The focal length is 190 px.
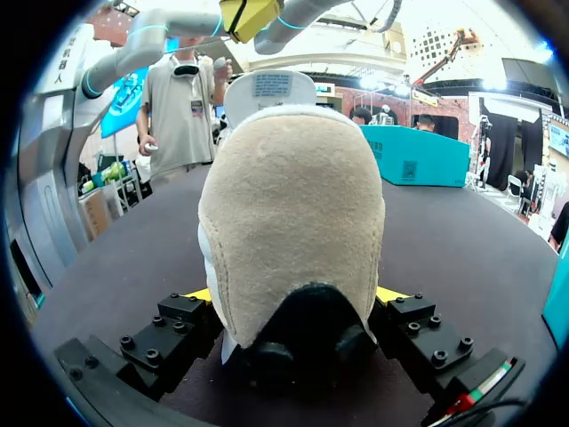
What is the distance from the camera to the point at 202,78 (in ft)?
2.321

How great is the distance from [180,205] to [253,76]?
0.299m

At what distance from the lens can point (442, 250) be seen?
17.0cm

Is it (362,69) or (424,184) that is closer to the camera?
(424,184)

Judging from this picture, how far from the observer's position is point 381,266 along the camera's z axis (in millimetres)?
161

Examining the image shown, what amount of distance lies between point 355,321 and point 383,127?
0.478 metres

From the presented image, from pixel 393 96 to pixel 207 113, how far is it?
663.6 cm

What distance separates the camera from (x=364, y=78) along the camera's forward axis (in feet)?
16.290

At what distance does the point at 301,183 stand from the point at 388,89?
7.277m

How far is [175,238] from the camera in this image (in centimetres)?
21.1

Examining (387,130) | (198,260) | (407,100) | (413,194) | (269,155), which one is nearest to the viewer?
(269,155)

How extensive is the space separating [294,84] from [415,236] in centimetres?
21.4

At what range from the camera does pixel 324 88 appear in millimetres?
5612

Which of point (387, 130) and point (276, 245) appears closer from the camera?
point (276, 245)

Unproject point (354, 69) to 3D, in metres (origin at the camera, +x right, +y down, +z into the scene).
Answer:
(2.034, -5.330, 4.889)

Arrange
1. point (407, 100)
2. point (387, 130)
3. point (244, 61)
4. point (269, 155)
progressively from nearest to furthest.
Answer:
1. point (269, 155)
2. point (387, 130)
3. point (407, 100)
4. point (244, 61)

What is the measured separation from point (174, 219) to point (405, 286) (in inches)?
12.97

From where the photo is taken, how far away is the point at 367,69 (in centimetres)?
470.5

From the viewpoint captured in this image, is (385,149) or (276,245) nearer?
(276,245)

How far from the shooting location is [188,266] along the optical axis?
16.4cm

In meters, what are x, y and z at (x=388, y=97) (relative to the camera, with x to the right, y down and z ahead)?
(3.185, -4.227, 4.930)

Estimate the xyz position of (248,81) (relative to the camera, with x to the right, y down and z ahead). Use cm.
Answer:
(-3.8, -10.8, 11.4)

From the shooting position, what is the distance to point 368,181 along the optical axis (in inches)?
2.41
